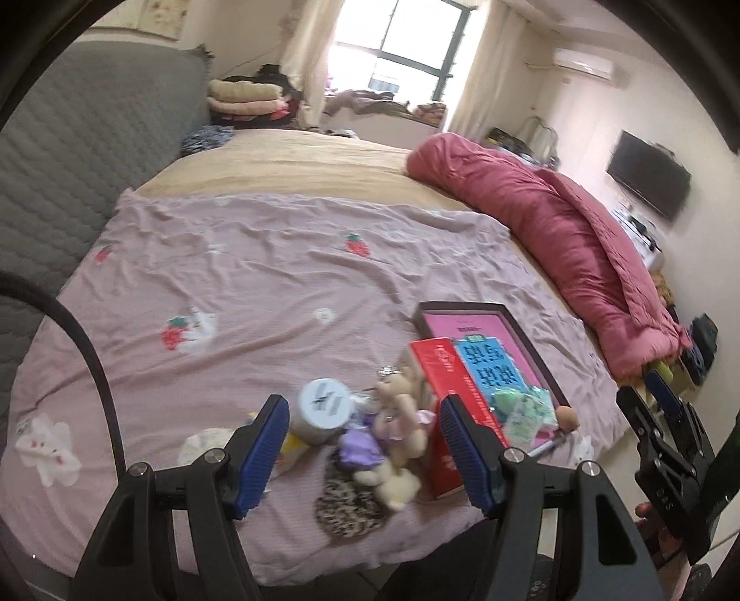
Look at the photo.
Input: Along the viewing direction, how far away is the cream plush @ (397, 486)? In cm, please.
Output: 25 cm
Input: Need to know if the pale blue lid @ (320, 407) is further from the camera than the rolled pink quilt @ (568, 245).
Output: No
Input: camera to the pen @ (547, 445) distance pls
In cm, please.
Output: 35 cm
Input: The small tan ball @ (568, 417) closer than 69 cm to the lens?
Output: Yes
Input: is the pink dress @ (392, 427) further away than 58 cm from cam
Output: No
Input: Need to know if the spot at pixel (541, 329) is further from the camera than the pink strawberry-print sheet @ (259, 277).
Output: Yes
